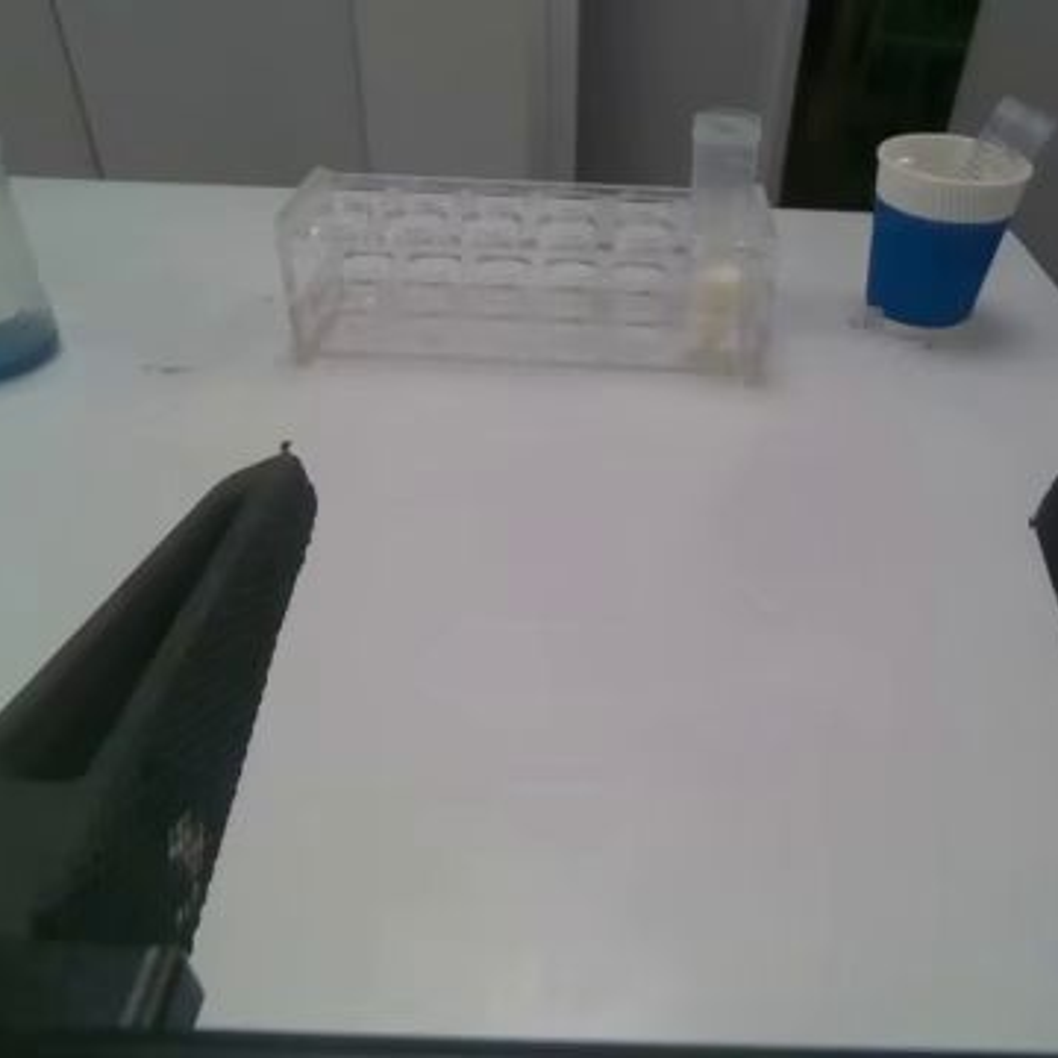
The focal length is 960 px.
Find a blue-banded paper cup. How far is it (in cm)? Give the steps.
Position in the image: (944, 210)
Endpoints: (939, 326), (957, 136)
Size in pixels = √((957 - 939)² + (326 - 136)²) = 191 px
Real size ≈ 10.2 cm
Depth = focal length × real size / size in pixels = 960 × 10.2 / 191 = 51.3 cm
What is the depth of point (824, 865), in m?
0.278
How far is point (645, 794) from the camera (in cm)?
29.5
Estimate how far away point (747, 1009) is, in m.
0.246
